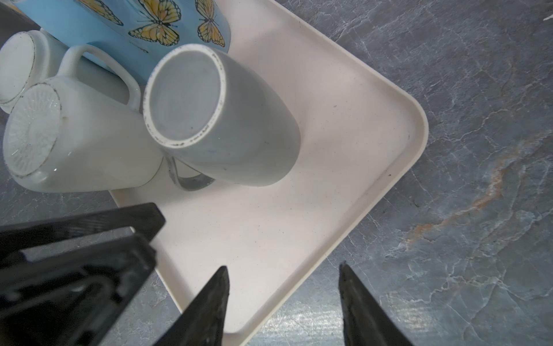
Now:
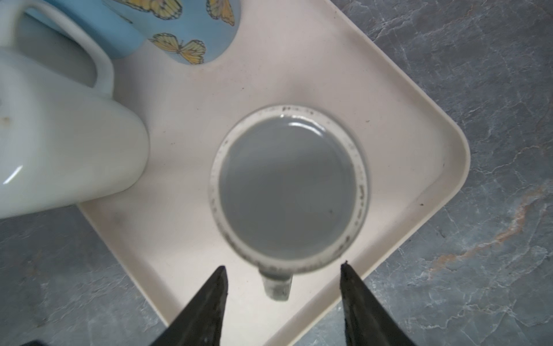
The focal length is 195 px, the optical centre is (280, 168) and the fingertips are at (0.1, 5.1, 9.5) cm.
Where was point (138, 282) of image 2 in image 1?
[158, 270]
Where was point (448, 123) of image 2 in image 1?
[406, 97]
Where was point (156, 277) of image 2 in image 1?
[172, 264]
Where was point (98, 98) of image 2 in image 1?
[126, 110]
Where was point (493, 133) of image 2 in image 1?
[457, 103]
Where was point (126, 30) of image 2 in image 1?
[144, 58]
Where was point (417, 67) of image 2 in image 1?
[377, 55]
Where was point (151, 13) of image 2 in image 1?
[158, 42]
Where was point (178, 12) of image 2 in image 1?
[177, 39]
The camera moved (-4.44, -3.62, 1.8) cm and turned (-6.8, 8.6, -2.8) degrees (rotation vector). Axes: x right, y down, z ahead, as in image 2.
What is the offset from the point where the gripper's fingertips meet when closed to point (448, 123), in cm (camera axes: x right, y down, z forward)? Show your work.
Same point in image 1: (406, 97)
Lens distortion: small
With the camera's turn undone = (406, 97) rotated by (6.8, -8.6, 2.8) degrees = (376, 82)
Disparity in x = 376 − 448 = -72 px
Pixels from centre = 376 − 280 = 96 px
Depth = (focal length × move right − pixels from centre × move ahead) / disparity = (195 × (-4.44) − 96 × 1.8) / (-72) = (-865.8 − 172.8) / (-72) = -1038.6 / (-72) = 14.4 cm
Right of the camera ≈ 12.4 cm
Down from the camera ≈ -3.1 cm
Offset = (right, down, depth) − fingertips = (12.4, -3.1, 14.4) − (0.1, 5.1, 9.5) = (12.3, -8.2, 4.9) cm
Between the fingers? no
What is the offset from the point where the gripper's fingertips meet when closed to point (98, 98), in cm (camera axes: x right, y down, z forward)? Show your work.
Same point in image 1: (126, 110)
Lens distortion: small
With the camera's turn undone = (126, 110) rotated by (6.8, -8.6, 2.8) degrees = (66, 62)
Disparity in y = 62 − 98 = -36 px
Pixels from centre = 62 − 168 = -106 px
Depth = (focal length × move down − pixels from centre × move ahead) / disparity = (195 × (-3.62) − (-106) × 1.8) / (-36) = (-705.9 − (-190.8)) / (-36) = -515.1 / (-36) = 14.3 cm
Right of the camera ≈ -13.4 cm
Down from the camera ≈ -4.8 cm
Offset = (right, down, depth) − fingertips = (-13.4, -4.8, 14.3) − (0.1, 5.1, 9.5) = (-13.5, -9.9, 4.8) cm
Between the fingers? no
